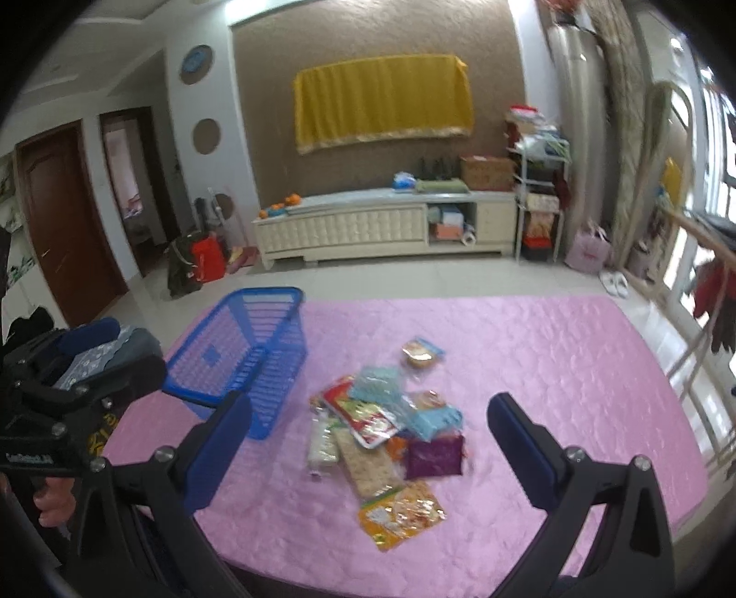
Which would the camera see as farther away: the spot at pixel column 524, row 160 or the spot at pixel column 198, row 407?
A) the spot at pixel column 198, row 407
B) the spot at pixel column 524, row 160
B
Depth to the spot at pixel column 184, row 291, please.
A) 0.69 metres
B) 1.12 metres
C) 1.81 metres
D) 0.42 metres
C
Which has the larger distance to the camera, the spot at pixel column 351, row 272 or the spot at pixel column 434, row 296?
A) the spot at pixel column 434, row 296
B) the spot at pixel column 351, row 272
B
What's the distance to the spot at pixel column 448, row 89 from the camera position?
A) 1.32 metres
B) 2.26 metres
C) 0.77 metres
A
What distance separates the spot at pixel column 497, row 266 from the camera?
A) 1.60 metres
B) 0.91 metres
A
how far between the spot at pixel column 351, row 272 and the spot at pixel column 448, row 89
A) 5.98 metres
B) 1.38 metres
C) 0.66 metres
D) 2.87 metres
B
What's the spatial distance between the spot at pixel column 434, row 296 and the spot at pixel column 524, row 160?
A) 0.98 metres
B) 0.56 metres
A
